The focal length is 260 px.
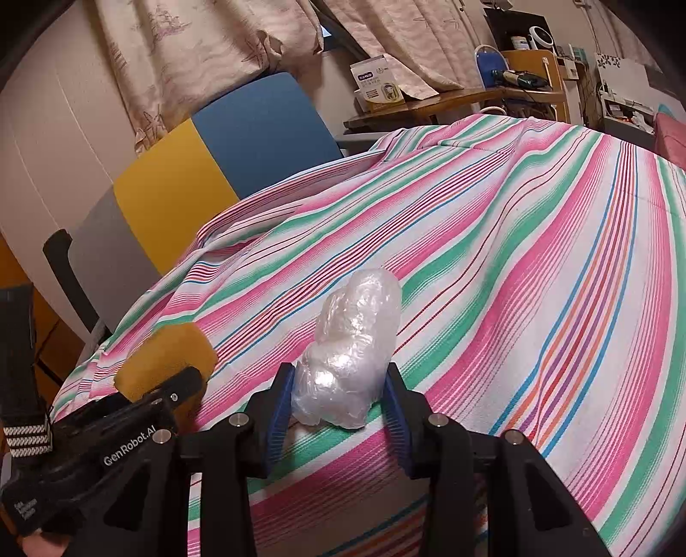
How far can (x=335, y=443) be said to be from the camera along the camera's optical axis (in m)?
0.111

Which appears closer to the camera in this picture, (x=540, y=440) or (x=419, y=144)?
(x=540, y=440)

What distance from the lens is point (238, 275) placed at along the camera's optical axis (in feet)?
0.821

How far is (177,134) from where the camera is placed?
0.633 meters

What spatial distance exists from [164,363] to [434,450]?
0.176 metres

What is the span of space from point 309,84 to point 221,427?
1.279 metres

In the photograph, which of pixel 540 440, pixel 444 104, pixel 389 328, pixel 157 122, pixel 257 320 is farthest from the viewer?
pixel 157 122

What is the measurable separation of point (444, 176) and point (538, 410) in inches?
10.09

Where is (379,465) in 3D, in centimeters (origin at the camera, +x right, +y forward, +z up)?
(1.8, 9.5, -7.0)

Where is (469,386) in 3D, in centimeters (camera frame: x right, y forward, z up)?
(5.6, 9.7, -3.7)

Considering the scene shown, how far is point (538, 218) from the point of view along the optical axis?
13.8 cm

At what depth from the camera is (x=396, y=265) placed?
183 millimetres

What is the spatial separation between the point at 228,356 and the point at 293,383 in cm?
10.6

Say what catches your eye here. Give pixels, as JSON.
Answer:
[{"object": "crumpled clear plastic bag", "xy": [350, 356]}]

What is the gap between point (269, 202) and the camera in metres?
0.382

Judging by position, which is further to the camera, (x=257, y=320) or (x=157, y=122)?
(x=157, y=122)

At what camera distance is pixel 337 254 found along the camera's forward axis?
22.6 cm

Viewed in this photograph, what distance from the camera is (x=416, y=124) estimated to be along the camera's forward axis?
63.7cm
